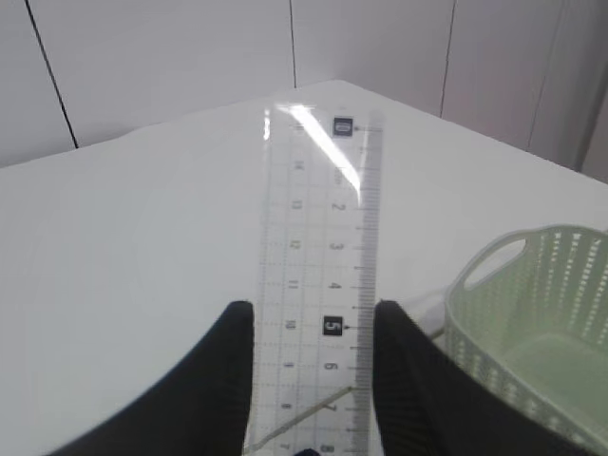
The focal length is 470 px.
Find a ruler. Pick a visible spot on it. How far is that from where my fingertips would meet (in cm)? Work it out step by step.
Where the fingertips would meet: at (313, 334), depth ≈ 12.0 cm
Ruler: at (311, 403), depth ≈ 12.0 cm
Forward = object depth - fingertip depth = 12.0 - 12.0 = 0.0 cm
Right of the fingertips ≈ -0.1 cm
Down from the fingertips ≈ 1.7 cm
Distance = √(forward² + right² + down²) = √(0.0² + (-0.1)² + 1.7²) = 1.7 cm
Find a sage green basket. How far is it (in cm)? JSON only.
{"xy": [526, 328], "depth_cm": 35.8}
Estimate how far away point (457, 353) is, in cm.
26.7
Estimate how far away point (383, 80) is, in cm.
100.4
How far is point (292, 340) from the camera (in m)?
0.119
